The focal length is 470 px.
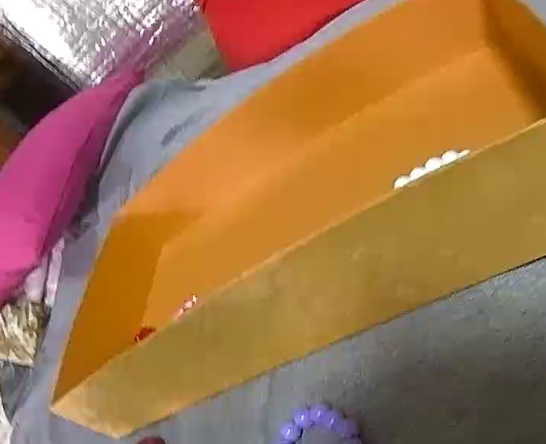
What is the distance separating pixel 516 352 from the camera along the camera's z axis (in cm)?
15.0

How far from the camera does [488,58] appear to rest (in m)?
0.285

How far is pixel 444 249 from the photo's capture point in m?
0.167

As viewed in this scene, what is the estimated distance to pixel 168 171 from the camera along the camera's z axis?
15.84 inches

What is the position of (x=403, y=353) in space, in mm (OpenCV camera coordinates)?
(54, 54, 185)

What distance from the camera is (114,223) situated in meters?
0.433

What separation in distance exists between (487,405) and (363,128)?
22.4 cm

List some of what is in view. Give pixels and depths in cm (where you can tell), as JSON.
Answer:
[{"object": "orange box", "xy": [348, 248], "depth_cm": 17.2}, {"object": "white bead string", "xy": [430, 168]}]

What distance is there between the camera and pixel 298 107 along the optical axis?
13.85 inches

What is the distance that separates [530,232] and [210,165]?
0.285m

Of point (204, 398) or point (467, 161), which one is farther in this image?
point (204, 398)

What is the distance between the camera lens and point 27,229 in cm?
56.1

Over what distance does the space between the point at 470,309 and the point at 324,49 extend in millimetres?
217

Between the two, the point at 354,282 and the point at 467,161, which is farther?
the point at 354,282

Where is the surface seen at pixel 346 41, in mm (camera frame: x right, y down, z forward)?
(43, -127, 312)

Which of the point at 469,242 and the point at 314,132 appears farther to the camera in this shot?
the point at 314,132

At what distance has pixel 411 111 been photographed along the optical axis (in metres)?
0.301

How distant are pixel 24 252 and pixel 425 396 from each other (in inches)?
21.64
